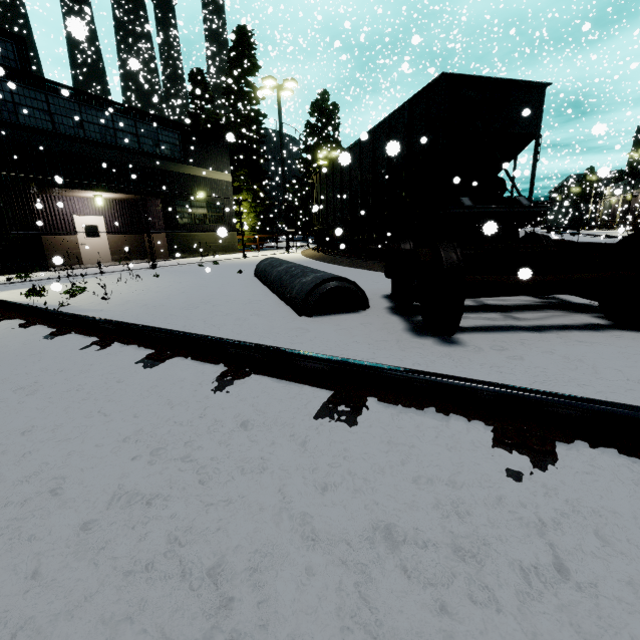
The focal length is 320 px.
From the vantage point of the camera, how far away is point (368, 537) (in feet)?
3.43

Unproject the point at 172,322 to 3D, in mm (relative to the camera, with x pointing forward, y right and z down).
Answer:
(4136, -1908, 33)

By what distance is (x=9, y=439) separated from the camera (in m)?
1.62

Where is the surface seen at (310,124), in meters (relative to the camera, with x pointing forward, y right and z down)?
(35.66, -1.07, -21.66)

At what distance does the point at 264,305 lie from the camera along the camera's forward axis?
16.8ft

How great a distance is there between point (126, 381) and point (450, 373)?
2.22 m

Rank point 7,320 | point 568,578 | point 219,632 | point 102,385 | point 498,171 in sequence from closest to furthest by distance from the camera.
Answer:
point 219,632
point 568,578
point 102,385
point 7,320
point 498,171

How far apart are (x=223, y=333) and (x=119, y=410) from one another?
1.60 metres

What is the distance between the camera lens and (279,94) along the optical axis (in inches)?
768

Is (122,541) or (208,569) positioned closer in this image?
(208,569)

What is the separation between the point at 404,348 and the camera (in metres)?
2.99

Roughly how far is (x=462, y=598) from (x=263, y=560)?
56 centimetres

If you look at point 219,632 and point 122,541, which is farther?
point 122,541

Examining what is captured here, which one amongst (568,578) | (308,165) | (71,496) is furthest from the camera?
(308,165)

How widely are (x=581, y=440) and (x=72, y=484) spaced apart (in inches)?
84.6

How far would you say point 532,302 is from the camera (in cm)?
469

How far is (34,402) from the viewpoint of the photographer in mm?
2000

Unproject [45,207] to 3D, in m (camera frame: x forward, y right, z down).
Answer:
(15.33, -13.10, -5.38)

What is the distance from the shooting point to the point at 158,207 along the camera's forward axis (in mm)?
18484

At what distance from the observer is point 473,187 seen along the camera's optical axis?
27.1 feet

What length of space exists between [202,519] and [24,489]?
793 mm

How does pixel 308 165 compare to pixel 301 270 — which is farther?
pixel 308 165

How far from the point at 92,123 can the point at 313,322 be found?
58.9 ft
